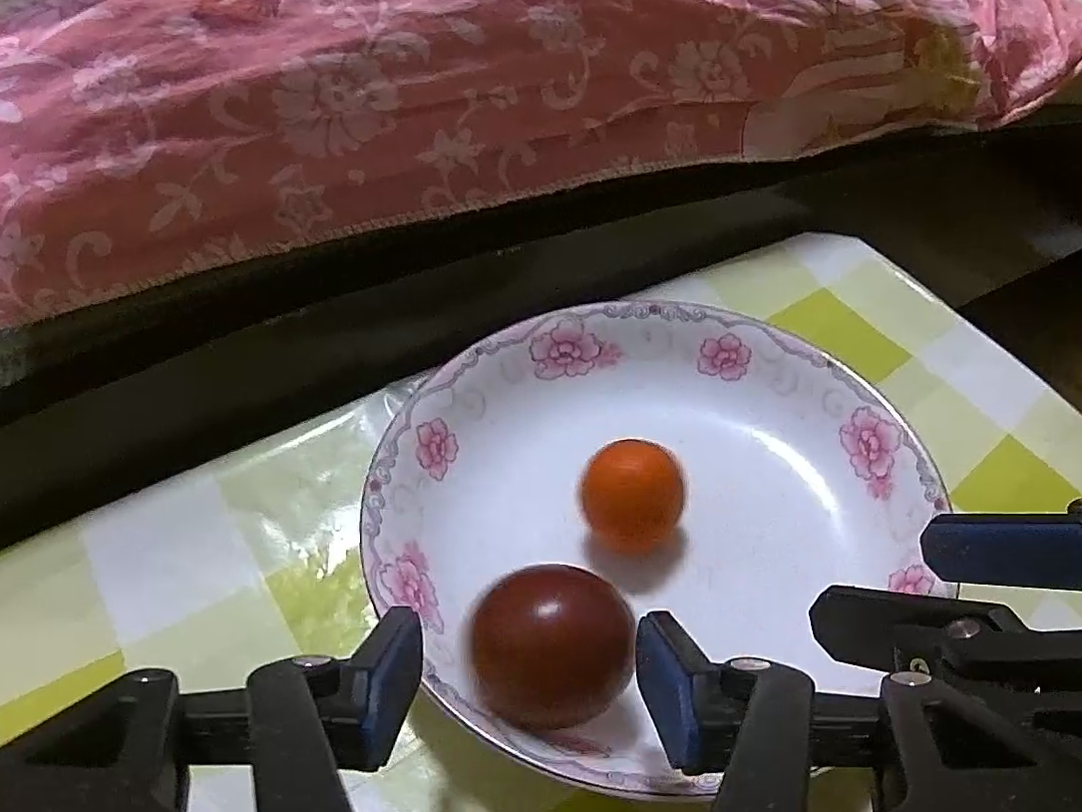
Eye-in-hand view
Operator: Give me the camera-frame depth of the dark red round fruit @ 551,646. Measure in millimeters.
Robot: around 161 millimeters
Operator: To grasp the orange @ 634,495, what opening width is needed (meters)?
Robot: around 0.033 meters
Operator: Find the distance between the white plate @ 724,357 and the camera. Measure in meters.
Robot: around 0.272 meters
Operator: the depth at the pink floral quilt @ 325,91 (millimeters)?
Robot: around 221 millimeters
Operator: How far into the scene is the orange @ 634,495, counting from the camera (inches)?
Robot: around 8.6 inches
